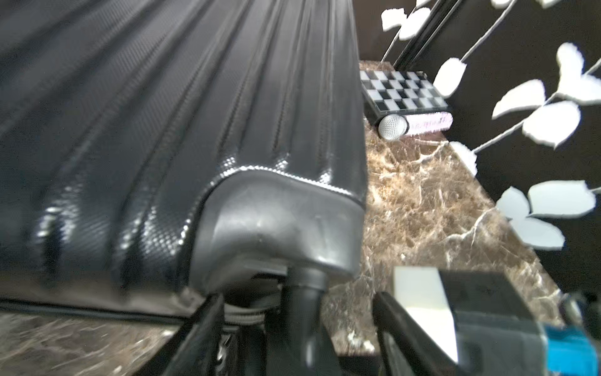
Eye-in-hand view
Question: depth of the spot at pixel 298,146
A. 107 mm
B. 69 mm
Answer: A. 107 mm

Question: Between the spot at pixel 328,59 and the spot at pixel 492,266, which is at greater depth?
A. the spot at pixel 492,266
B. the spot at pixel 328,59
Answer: A. the spot at pixel 492,266

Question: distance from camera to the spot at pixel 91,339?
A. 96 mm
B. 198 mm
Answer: B. 198 mm

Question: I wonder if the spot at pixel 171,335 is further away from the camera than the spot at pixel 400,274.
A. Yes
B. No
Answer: A. Yes

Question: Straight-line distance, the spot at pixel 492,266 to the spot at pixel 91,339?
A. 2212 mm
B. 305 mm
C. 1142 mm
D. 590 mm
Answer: D. 590 mm

